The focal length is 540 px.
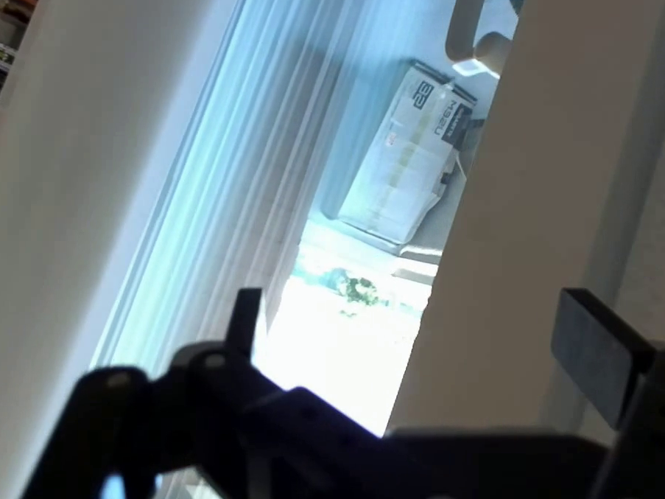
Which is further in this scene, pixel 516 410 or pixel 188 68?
pixel 188 68

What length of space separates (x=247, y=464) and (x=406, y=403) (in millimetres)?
175

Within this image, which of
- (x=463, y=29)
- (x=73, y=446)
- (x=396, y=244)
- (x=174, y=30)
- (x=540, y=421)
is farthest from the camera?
(x=396, y=244)

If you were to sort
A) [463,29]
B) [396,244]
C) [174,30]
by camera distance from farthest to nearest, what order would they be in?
[396,244] > [174,30] > [463,29]

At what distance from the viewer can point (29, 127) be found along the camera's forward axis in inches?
23.38

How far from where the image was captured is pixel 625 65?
0.23 meters

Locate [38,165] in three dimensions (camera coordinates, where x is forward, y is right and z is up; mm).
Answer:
(590, -329, 94)

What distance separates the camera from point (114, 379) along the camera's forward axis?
0.339 feet

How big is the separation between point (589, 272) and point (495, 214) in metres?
0.06

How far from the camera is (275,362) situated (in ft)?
10.96

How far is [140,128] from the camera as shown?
0.60m

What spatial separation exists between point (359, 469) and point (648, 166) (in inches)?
7.88

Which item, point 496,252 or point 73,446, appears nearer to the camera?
point 73,446

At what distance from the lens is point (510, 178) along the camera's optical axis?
10.27 inches

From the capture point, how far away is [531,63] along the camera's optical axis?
27.4cm

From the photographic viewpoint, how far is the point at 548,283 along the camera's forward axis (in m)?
0.23

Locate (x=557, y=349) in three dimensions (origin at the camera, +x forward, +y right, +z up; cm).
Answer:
(16.3, 6.6, -3.0)

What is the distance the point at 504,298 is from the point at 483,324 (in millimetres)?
15

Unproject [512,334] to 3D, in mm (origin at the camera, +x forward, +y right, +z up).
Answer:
(231, 75, -36)

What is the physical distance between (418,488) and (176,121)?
60.5 cm

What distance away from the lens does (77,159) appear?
0.60 metres

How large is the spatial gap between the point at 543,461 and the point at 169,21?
24.85 inches
